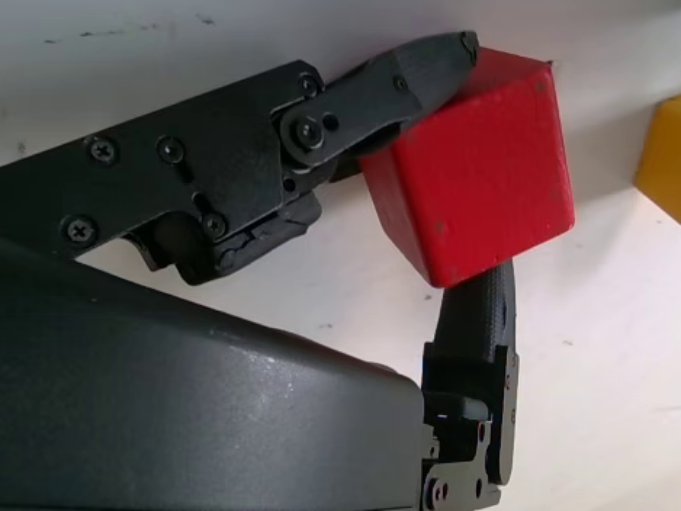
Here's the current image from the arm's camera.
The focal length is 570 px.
Input: Is it more than 40 cm from the camera to the spot at pixel (658, 153)?
A: No
B: Yes
Output: A
Input: When you look at this picture and think about how far things are from the camera, which would you say is nearer, the spot at pixel (413, 362) or the spot at pixel (102, 19)?
A: the spot at pixel (413, 362)
B: the spot at pixel (102, 19)
Output: B
Input: Would you say the spot at pixel (655, 314) is behind the spot at pixel (610, 128), depth-wise, from the camera's view?
A: No
B: Yes
Output: B
Input: From the spot at pixel (655, 314), how far is the spot at pixel (413, 362)?
A: 18.3 cm
B: 8.8 cm
Output: A
Input: What's the length of the vector from the spot at pixel (658, 153) to the spot at pixel (479, 79)?
A: 13.6 cm
B: 7.0 cm
Output: A
Input: depth from camera for the spot at pixel (479, 79)
A: 7.9 cm
B: 14.0 cm
Output: B
Input: Please tell me the depth of the spot at pixel (430, 144) as seen from the camera.
A: 6.8 cm
B: 26.9 cm
C: 3.4 cm
D: 13.5 cm
Output: D
